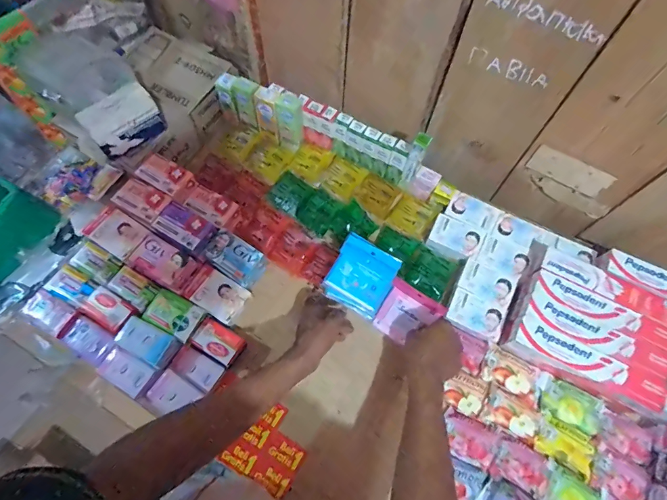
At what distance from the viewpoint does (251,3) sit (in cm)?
71.1

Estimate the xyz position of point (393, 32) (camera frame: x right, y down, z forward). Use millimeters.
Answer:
(102, -372, 655)

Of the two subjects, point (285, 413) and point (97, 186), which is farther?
point (97, 186)

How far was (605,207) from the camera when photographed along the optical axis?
66.6 centimetres

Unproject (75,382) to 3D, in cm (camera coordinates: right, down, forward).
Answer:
(-90.1, 46.1, 134.2)

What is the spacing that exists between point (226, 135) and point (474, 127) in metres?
0.50

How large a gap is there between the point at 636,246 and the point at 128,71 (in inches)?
37.76

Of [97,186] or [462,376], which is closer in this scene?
[462,376]

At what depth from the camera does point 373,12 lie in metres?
0.64

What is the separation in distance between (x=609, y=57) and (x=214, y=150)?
0.69 metres

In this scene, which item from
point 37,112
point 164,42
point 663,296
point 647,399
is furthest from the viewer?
point 164,42

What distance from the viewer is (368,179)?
0.76m

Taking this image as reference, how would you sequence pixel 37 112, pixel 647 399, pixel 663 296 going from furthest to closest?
pixel 37 112
pixel 663 296
pixel 647 399

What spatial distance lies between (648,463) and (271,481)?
22.62 inches

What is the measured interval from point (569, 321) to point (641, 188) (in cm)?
24.1

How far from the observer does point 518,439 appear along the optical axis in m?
0.58

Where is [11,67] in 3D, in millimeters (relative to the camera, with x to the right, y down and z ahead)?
(-521, -296, 622)

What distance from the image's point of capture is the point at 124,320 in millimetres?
617

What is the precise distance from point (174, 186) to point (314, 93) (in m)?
0.35

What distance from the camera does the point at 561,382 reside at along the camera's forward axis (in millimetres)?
628

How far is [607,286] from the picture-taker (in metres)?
0.63

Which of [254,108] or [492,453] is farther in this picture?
[254,108]

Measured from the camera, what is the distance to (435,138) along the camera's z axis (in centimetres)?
78.1
